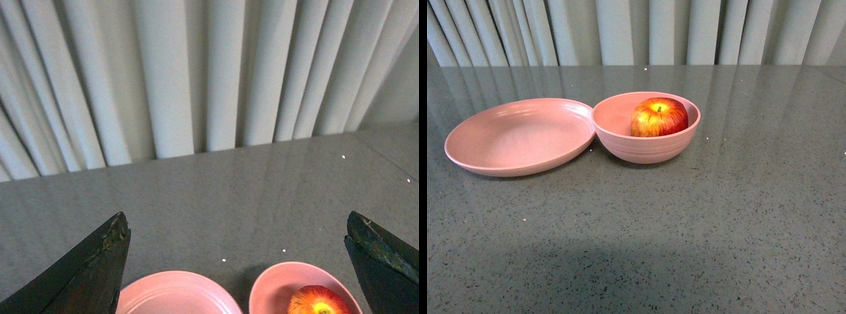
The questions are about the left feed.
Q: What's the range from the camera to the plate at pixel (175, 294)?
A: approximately 14 inches
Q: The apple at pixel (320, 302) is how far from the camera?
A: approximately 12 inches
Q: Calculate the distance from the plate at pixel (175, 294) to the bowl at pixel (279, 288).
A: approximately 6 inches
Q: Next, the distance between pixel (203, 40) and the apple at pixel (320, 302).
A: approximately 19 inches
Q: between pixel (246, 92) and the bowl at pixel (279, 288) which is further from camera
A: pixel (246, 92)
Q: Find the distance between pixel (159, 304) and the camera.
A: approximately 14 inches
